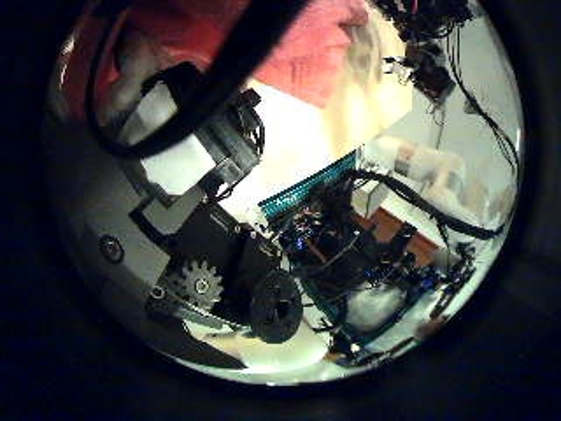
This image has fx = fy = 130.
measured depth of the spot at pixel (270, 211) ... 30.5 cm
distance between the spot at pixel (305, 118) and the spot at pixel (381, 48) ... 32.2 cm
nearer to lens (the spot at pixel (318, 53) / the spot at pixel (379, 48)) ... The spot at pixel (318, 53)
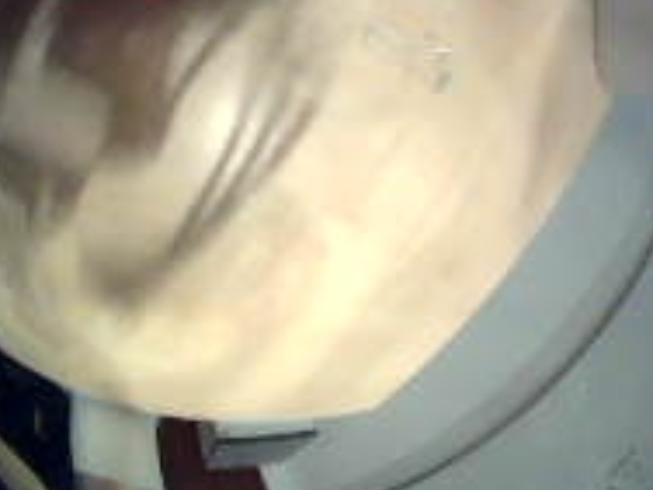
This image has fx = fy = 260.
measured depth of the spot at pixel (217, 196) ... 11.4 cm
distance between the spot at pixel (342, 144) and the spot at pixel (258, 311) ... 11.4 cm
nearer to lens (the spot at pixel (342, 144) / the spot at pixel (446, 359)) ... The spot at pixel (342, 144)
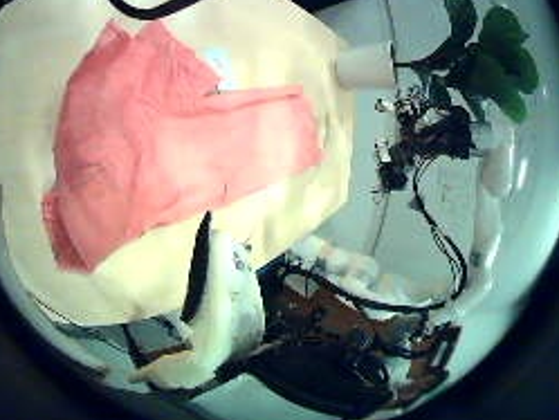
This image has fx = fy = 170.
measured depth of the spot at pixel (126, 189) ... 16.9 cm
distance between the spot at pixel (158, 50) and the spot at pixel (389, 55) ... 62.2 cm
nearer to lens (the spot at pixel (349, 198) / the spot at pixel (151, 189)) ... The spot at pixel (151, 189)
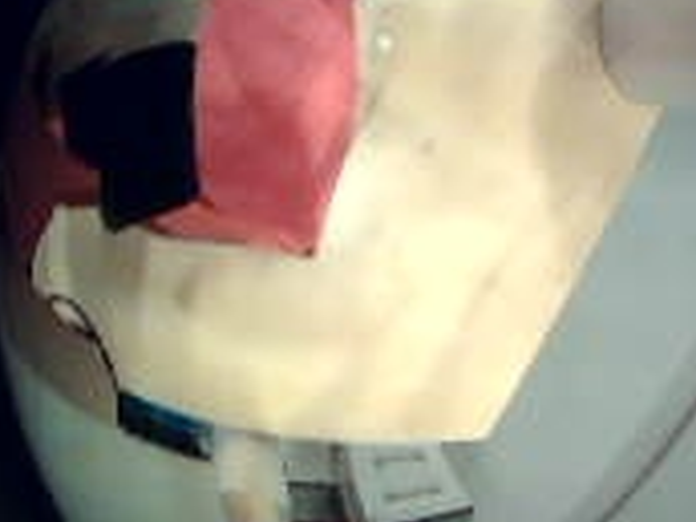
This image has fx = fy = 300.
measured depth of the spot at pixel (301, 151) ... 15.3 cm
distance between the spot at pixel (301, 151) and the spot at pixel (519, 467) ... 110.1 cm
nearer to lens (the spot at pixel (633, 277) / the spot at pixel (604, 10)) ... The spot at pixel (604, 10)
